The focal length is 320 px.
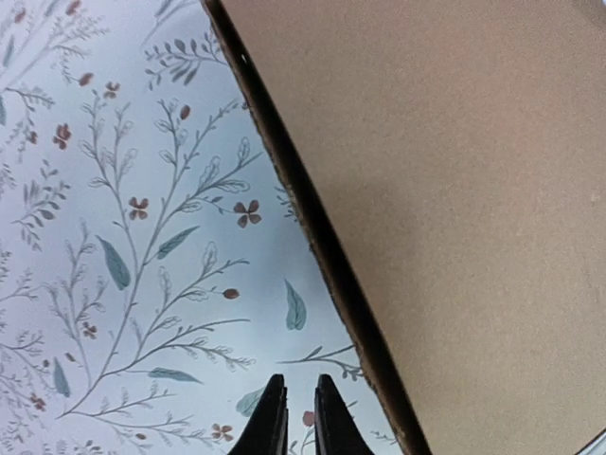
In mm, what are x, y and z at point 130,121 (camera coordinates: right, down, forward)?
(-97, -57, 160)

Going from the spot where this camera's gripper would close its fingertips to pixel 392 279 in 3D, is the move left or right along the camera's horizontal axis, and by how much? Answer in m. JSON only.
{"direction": "right", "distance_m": 0.045}

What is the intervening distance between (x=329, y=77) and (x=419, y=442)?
0.221 meters

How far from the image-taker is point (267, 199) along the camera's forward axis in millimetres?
158

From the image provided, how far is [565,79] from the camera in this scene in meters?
0.141

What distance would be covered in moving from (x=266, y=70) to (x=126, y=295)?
14.6 centimetres

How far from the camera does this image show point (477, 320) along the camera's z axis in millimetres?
150

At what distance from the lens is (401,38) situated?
150 millimetres

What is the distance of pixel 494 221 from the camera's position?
0.486 ft

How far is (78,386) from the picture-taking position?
0.551ft

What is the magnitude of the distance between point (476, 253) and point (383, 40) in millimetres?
123

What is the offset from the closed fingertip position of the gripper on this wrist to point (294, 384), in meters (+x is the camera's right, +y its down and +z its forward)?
(-0.003, 0.035, 0.067)

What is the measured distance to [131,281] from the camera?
0.534 feet

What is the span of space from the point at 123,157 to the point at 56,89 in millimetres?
85

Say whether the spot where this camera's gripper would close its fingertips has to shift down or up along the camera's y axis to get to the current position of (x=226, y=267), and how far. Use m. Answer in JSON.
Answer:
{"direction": "up", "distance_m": 0.030}

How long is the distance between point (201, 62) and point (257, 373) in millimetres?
173

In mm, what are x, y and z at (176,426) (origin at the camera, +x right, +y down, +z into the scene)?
(-78, 127, 164)

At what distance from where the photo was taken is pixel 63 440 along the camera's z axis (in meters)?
0.172

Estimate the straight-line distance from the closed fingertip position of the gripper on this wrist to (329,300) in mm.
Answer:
68

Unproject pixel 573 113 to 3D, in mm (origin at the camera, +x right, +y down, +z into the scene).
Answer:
(168, -67, 141)

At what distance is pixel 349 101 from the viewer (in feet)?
0.503

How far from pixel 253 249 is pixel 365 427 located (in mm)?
122
